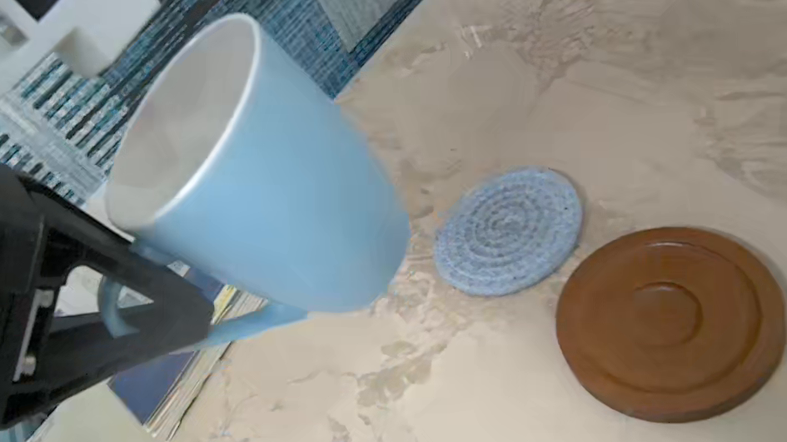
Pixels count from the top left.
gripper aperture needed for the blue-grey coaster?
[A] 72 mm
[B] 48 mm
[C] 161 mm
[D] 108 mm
D
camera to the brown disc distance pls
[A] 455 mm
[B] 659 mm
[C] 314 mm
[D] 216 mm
C
